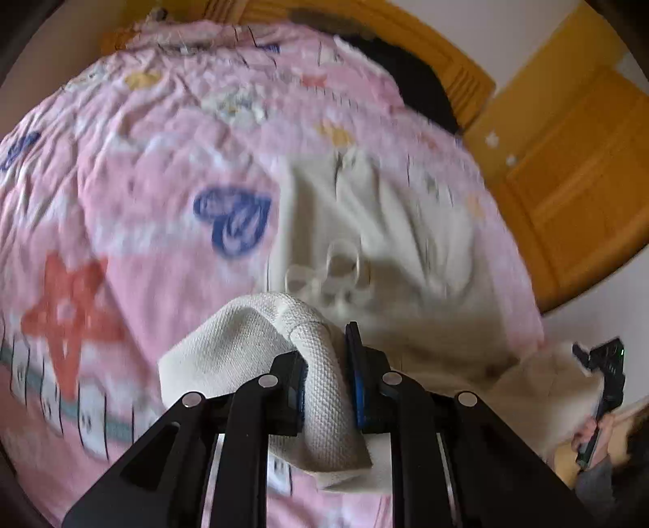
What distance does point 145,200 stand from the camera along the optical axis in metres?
0.255

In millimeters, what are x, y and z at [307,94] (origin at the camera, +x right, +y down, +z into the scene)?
(-58, -538, 633)

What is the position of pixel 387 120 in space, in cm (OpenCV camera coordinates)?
(23.4, -56.3, 80.2)

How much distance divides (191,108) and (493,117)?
1.746 meters

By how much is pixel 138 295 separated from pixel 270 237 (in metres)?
0.184

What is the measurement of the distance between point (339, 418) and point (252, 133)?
490mm

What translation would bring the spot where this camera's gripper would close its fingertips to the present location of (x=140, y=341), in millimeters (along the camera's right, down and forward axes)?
(-182, 38, 55)

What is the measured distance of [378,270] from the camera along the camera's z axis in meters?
0.359

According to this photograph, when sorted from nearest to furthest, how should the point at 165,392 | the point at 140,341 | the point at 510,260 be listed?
the point at 165,392 < the point at 140,341 < the point at 510,260

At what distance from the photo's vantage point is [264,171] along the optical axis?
0.381 metres

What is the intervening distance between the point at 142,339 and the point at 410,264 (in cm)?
39.6

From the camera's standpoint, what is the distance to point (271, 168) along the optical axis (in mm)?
389

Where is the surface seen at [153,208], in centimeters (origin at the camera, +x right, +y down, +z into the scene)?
(-22.3, -7.7, 25.8)

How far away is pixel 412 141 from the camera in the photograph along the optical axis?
2.609 feet

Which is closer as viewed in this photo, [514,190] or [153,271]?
[153,271]

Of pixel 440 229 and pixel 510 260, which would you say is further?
pixel 510 260

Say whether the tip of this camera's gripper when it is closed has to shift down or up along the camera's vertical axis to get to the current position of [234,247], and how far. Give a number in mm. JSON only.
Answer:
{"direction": "up", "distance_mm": 60}

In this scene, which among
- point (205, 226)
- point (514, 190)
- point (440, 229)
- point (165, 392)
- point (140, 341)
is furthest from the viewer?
point (514, 190)

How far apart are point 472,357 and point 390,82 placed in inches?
43.11

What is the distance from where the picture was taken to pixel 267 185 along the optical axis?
0.365 metres

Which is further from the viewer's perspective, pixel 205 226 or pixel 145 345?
pixel 205 226

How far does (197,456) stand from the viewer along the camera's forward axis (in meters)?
0.046

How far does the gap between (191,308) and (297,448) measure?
204mm

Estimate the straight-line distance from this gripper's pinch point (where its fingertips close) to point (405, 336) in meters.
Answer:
0.226

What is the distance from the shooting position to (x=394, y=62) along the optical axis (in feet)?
2.678

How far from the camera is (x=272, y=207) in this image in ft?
1.140

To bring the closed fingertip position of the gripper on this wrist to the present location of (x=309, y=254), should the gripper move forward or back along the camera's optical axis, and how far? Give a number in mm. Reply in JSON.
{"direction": "forward", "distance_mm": 191}
